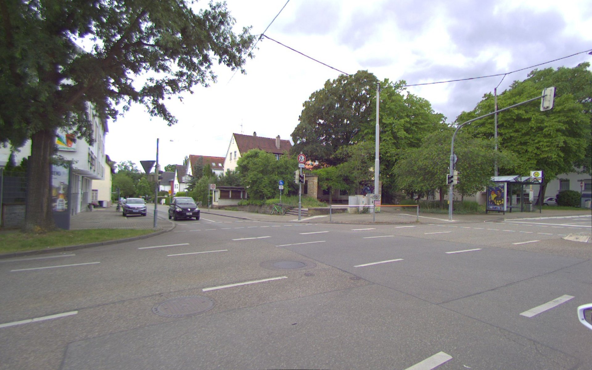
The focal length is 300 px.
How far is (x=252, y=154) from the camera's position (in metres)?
37.9

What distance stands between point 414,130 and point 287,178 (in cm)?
1996

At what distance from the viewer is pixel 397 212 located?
21304mm

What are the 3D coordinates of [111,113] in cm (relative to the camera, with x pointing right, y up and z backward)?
(-872, 334, -1421)

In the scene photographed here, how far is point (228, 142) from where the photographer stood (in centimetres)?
5324

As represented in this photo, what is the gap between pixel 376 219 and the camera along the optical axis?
1770 centimetres

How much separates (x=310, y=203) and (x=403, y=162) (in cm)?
891

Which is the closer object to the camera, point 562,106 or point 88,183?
point 562,106

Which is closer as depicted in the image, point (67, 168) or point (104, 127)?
point (67, 168)

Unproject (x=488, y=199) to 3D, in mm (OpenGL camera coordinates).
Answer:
(14610, -880, -23319)

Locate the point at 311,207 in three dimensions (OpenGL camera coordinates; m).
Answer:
(0.95, -1.46, -22.23)

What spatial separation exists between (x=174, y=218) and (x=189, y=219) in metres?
1.35

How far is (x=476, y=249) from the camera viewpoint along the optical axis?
8.11m

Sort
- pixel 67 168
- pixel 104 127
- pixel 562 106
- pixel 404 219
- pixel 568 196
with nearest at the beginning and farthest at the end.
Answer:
pixel 67 168 < pixel 404 219 < pixel 562 106 < pixel 568 196 < pixel 104 127

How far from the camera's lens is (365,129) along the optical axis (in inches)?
1431

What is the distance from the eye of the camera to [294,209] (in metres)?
24.7

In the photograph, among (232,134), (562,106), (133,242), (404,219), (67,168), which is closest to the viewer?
(133,242)

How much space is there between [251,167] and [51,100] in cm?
2208

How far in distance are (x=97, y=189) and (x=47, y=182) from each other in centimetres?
5091

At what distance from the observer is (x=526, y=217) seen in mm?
19685

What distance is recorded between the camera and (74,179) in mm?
27242

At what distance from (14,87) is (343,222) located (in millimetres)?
14153

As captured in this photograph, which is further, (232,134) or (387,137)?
(232,134)
